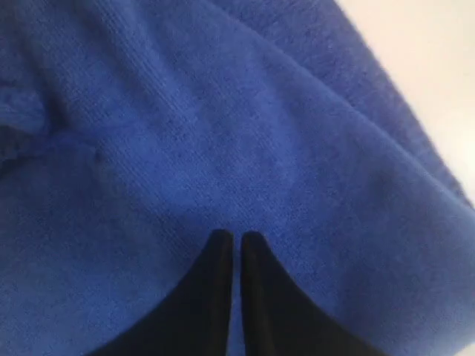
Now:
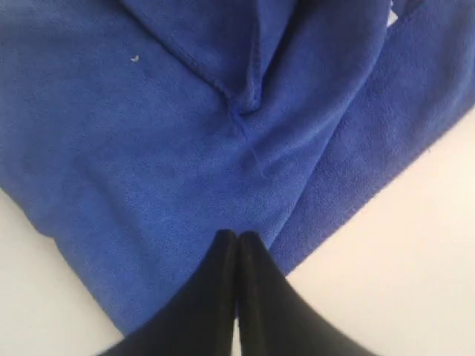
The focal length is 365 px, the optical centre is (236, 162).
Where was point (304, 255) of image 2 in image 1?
out of view
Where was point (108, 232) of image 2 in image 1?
out of view
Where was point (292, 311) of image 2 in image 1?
on the gripper
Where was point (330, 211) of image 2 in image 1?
out of view
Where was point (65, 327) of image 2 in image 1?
out of view
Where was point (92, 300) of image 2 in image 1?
out of view
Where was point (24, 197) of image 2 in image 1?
out of view
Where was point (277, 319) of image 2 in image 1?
on the gripper
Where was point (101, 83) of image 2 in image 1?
out of view
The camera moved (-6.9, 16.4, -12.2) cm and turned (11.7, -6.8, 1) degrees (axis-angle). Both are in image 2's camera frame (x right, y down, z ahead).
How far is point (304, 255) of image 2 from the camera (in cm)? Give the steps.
In image 1: out of view, so can't triangulate
Estimated depth ≈ 24.9 cm
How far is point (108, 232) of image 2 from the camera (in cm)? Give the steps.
In image 1: out of view, so can't triangulate
Estimated depth ≈ 25.0 cm
